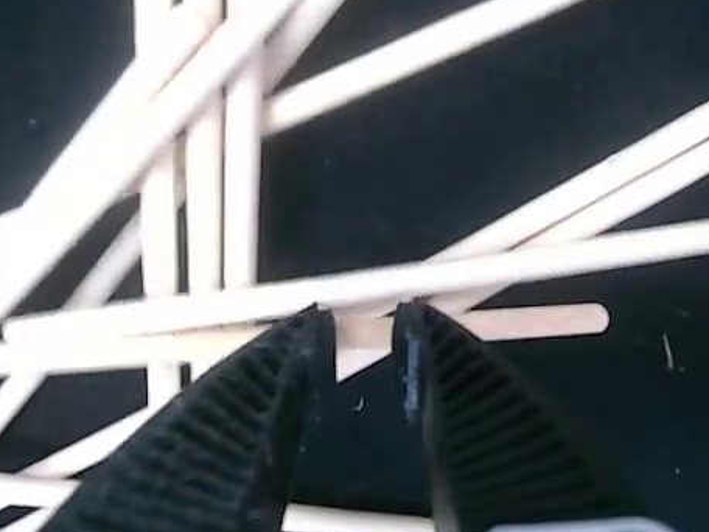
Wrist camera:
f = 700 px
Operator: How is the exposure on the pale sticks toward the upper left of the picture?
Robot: Overexposed and washed out
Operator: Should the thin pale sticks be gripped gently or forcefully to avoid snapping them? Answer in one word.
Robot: Gently
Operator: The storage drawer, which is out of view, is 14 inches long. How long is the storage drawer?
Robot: The storage drawer is 14 inches long.
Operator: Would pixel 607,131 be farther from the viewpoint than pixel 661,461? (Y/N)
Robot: N
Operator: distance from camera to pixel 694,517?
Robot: 6 inches
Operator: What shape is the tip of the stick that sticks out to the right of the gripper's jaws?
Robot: The tip is rounded.
